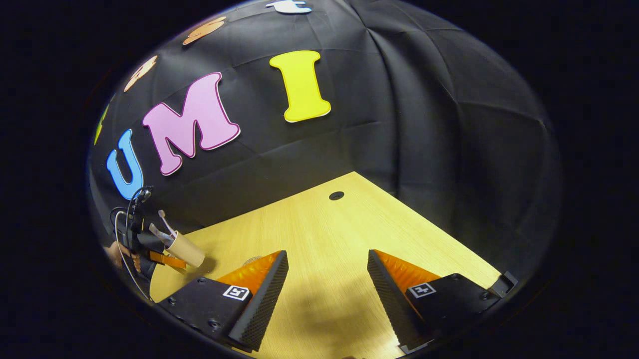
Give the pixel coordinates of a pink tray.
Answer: Not visible.
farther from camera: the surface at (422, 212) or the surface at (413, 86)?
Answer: The surface at (422, 212).
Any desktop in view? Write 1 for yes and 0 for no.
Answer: 1
